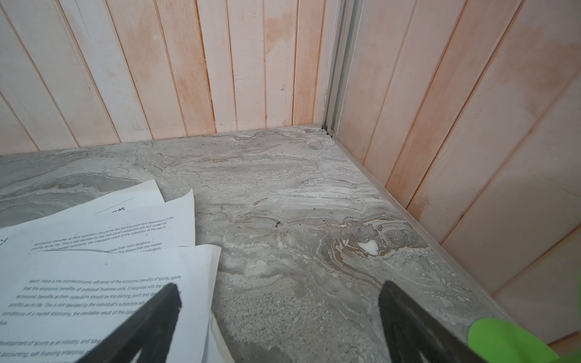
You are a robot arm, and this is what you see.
Picture-wise, does getting the files at x=94, y=283 to the green goblet at x=509, y=342 require moving it down or up?
=> down
To get to the files at x=94, y=283 in this view, which way must the green goblet at x=509, y=342 slide, left or right?
=> left
